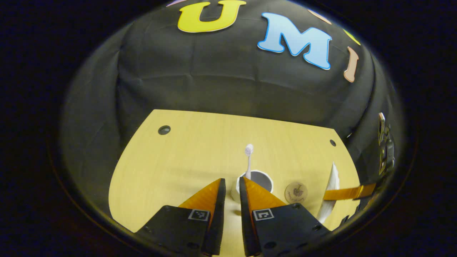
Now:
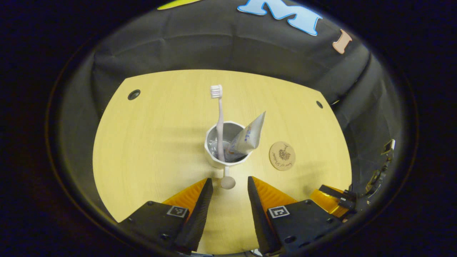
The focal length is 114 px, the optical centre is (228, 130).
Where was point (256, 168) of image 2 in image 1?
hidden
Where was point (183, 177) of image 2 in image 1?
hidden
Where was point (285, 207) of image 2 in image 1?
on the gripper
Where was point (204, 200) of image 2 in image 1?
on the gripper
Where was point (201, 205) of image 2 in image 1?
on the gripper
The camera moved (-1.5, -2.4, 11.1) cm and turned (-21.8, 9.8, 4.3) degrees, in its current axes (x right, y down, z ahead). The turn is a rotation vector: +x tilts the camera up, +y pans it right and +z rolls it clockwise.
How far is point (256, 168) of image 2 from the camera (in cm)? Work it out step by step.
Same point in image 1: hidden, so can't triangulate
Depth ≈ 24.7 cm
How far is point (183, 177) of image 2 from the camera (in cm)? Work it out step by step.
Same point in image 1: hidden, so can't triangulate
Depth ≈ 20.5 cm
